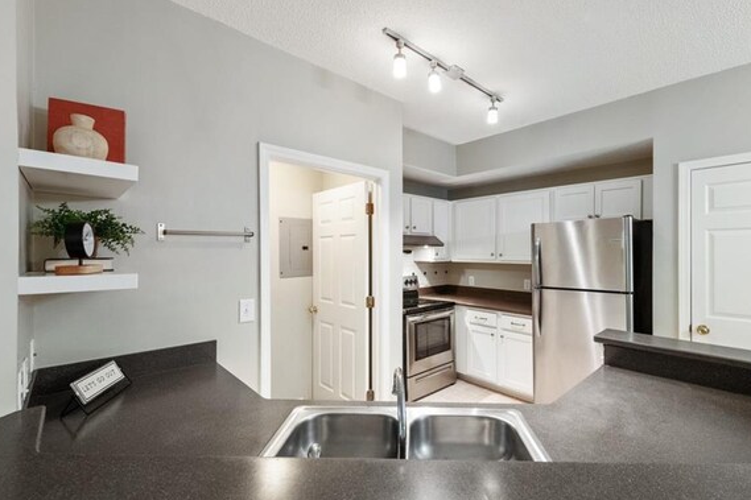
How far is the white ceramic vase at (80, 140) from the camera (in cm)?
122.7
